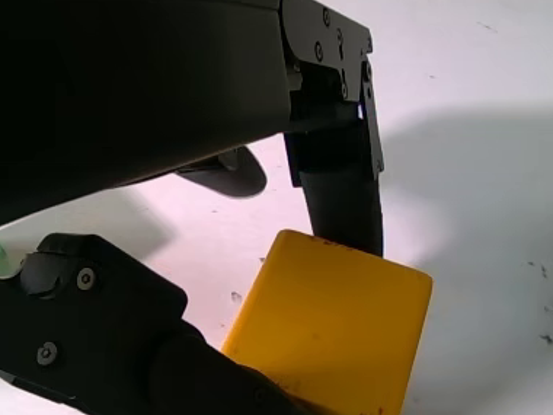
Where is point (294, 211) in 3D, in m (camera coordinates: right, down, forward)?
(0.009, 0.003, 0.300)

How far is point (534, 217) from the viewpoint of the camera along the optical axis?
331 millimetres

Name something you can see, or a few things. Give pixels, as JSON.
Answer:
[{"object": "yellow block", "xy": [336, 334]}]

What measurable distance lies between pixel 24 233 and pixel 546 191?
0.29m

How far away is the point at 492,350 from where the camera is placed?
274mm

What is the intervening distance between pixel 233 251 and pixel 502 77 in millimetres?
238

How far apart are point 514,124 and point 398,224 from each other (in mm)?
124

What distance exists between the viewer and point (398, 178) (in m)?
0.33

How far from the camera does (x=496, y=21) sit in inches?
17.24

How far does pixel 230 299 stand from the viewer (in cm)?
26.1

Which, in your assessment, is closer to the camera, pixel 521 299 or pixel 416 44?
pixel 521 299

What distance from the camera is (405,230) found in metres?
0.31

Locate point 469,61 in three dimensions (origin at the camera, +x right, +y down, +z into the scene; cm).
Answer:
(13.0, -9.8, 40.5)

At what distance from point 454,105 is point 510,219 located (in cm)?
8.7

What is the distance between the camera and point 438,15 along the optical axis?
1.406ft

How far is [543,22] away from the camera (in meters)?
0.45
